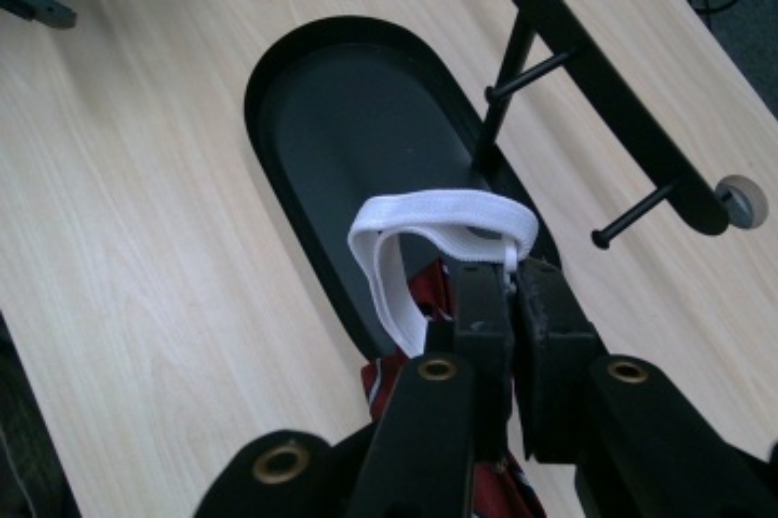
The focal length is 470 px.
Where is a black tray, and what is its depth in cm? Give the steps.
Position in the image: (364, 121)
Edge pixels: (292, 223), (471, 110)
Apparent size = √((471 - 292)² + (223 - 110)²) = 212 px
True size ≈ 16.4 cm
Depth = focal length · true size / apparent size = 470 · 16.4 / 212 = 36.4 cm
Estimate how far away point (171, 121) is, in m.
0.35
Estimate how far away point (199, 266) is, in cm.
32.6
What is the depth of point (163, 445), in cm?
29.5
